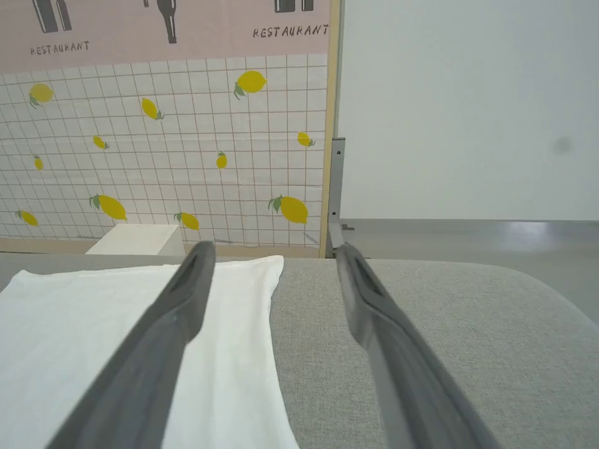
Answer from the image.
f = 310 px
**Estimate how far from the lens point (499, 192) is. I need it in cm.**
About 107.4 cm

**how far away is point (535, 158) from the camera in this shot
I need it in cm.**
About 101.5 cm

**What is the depth value of point (308, 381) (cm)?**
About 26.5 cm

**Let me know the depth of point (381, 39). I need it in cm.**
About 85.8 cm

**What's the camera's distance to point (213, 131) (cm)?**
About 81.5 cm

**depth of point (251, 279)
I need it in cm.**
About 39.1 cm

**Camera-to-point (275, 65) range (cm)?**
About 73.6 cm

